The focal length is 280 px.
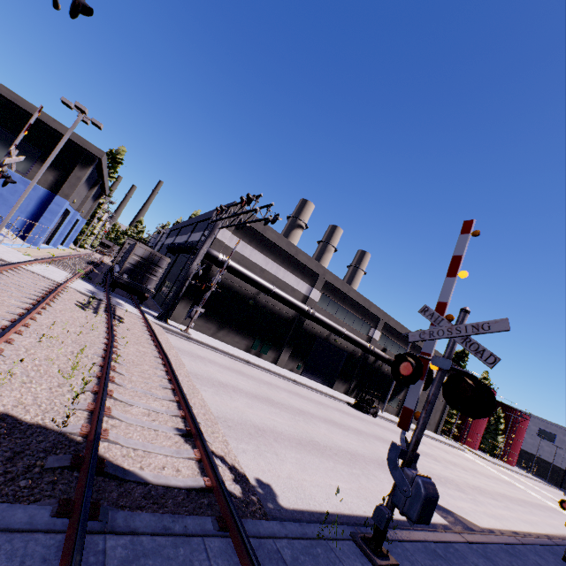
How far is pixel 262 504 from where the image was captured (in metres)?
5.50

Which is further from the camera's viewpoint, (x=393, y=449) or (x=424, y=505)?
(x=393, y=449)

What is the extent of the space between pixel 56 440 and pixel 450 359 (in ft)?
23.7

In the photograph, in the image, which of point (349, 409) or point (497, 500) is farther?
point (349, 409)

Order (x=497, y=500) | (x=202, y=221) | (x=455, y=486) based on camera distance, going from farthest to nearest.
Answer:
(x=202, y=221)
(x=497, y=500)
(x=455, y=486)

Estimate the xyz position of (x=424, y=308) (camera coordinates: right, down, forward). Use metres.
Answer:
(3.41, 0.61, 6.84)

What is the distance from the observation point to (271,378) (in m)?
20.5

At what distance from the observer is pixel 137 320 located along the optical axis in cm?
1602

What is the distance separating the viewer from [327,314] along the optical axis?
30.2 meters

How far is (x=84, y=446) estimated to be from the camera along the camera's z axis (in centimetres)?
446

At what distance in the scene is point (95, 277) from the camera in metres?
26.2

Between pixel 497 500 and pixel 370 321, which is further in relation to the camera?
pixel 370 321

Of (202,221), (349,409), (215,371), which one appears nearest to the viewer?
(215,371)

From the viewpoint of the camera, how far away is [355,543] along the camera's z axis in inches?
211

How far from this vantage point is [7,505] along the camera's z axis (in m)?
2.96

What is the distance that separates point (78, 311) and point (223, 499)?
36.6 feet

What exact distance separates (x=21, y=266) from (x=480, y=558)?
21386 mm

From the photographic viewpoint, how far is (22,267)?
14.3 meters

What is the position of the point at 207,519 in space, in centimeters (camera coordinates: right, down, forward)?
(-110, 344, 412)

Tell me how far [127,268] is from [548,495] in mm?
60367

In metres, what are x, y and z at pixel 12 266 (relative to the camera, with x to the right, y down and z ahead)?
(-12.69, -0.77, 13.30)

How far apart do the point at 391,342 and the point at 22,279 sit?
35.8m

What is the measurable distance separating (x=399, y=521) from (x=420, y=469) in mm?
9681
